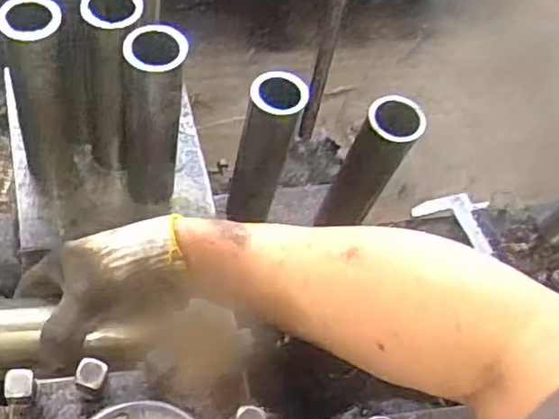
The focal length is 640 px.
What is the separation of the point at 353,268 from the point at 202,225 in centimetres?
10.2

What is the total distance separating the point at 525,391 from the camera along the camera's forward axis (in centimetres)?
31.5

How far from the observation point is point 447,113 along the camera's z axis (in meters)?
2.009

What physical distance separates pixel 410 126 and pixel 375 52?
164.4 centimetres

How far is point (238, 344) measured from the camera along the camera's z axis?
40.4cm

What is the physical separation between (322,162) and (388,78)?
4.751 feet

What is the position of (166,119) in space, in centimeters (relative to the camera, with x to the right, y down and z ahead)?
(-9.1, -6.9, 51.5)

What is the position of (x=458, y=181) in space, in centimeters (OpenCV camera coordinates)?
(47.4, -6.0, 194.7)

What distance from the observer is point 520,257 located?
742 millimetres

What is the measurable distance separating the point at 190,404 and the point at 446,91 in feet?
5.835

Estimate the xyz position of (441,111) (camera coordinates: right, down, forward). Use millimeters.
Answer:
(436, -258, 2023)

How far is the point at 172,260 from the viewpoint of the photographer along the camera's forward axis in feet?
1.349

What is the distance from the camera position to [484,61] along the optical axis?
196.2 cm

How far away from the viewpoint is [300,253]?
0.387 metres

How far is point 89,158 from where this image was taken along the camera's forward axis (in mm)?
613

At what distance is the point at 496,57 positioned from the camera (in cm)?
194.1
